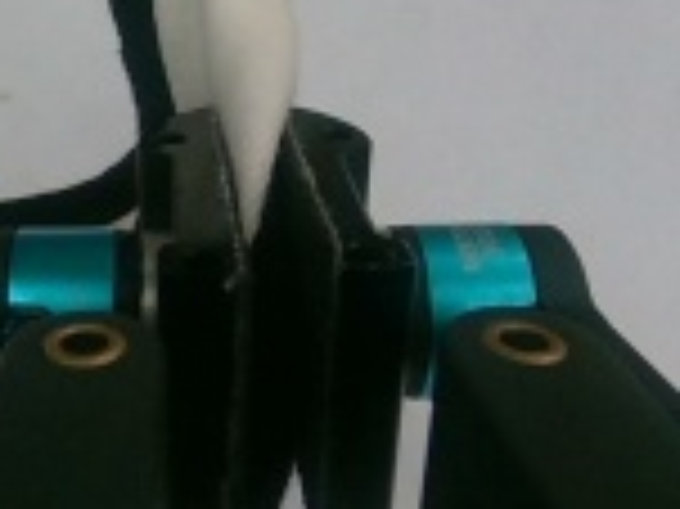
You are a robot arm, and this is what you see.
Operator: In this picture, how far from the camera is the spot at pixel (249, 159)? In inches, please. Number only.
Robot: 3.8
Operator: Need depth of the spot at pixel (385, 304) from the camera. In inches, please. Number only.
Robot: 3.2
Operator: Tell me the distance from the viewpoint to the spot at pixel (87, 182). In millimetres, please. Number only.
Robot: 194
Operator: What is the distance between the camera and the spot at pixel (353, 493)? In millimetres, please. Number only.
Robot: 86
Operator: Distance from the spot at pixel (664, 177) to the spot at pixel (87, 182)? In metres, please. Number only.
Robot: 0.125
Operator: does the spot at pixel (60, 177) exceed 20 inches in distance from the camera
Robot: no
